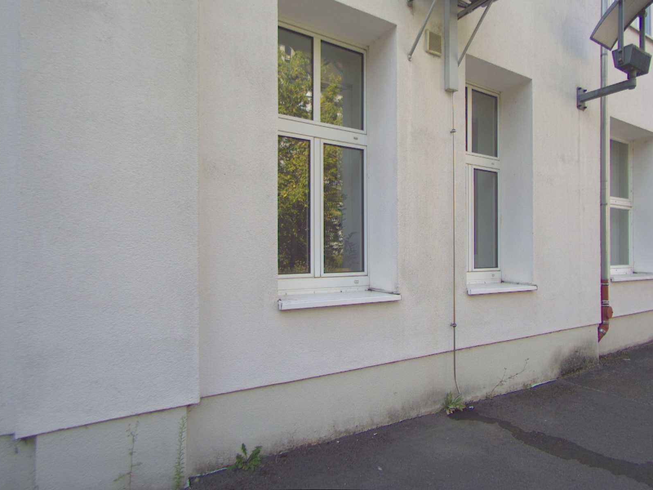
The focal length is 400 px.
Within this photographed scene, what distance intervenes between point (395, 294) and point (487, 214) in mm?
2328

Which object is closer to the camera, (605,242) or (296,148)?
(296,148)

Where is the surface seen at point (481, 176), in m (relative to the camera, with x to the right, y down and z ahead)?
(1.86, -0.79, 4.81)

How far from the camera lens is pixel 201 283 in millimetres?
2564

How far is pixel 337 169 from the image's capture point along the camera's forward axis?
4262 millimetres

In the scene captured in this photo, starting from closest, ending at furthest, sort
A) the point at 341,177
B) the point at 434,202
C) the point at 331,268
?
the point at 434,202
the point at 331,268
the point at 341,177

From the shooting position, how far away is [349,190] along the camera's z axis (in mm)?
4199

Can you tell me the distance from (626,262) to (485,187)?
3.93m

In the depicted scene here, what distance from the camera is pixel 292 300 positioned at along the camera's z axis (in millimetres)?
3354

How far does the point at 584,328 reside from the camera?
5134 mm

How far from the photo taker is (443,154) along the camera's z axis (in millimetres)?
3808

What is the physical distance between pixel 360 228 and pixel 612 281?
5.17 m

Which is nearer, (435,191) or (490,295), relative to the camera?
(435,191)

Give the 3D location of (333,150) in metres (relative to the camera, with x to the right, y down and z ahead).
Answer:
(0.06, -0.81, 3.61)

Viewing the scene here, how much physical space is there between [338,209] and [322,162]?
505 mm

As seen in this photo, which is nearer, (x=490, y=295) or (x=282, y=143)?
(x=282, y=143)

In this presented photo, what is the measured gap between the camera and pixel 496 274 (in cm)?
491

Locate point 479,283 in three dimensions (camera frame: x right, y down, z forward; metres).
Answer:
(1.78, 0.43, 4.67)

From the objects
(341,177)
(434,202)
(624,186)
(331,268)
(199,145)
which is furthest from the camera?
(624,186)

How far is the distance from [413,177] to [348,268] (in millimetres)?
1083

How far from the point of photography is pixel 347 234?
13.9 feet

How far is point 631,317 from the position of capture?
631cm

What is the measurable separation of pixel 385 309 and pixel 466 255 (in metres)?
1.70
